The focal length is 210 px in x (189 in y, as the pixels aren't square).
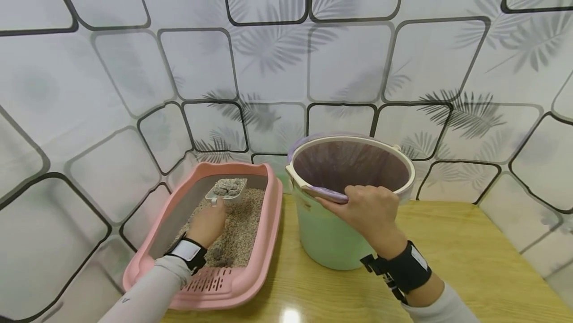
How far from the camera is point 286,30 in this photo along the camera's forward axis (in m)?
0.506

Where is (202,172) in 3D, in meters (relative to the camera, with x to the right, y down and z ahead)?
(-0.276, 0.043, 0.711)

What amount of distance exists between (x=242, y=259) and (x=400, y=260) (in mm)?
403

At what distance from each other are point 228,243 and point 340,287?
327mm

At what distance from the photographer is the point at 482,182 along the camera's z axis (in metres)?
0.689

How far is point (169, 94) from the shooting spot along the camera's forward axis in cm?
62.4

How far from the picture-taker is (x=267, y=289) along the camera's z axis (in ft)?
1.733

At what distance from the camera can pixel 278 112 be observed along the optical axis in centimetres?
63.4

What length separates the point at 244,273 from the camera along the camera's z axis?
44.9cm

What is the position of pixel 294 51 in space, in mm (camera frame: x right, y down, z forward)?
(22, -300, 532)

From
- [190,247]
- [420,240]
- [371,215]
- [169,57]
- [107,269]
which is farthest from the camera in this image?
[420,240]

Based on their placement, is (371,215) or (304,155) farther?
(304,155)

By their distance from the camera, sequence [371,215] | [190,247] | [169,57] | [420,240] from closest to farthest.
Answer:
[371,215], [190,247], [169,57], [420,240]

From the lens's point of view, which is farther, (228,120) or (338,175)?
(228,120)

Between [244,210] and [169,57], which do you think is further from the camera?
[244,210]

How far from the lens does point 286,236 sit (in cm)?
65.1

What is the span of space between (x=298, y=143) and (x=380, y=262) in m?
0.314

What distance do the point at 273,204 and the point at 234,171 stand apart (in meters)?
0.199

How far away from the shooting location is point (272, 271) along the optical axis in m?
0.569

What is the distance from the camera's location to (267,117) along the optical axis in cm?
64.5

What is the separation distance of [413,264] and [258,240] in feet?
1.059

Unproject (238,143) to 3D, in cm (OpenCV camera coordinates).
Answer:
(-15.7, -6.6, 71.8)

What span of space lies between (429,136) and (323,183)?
340mm
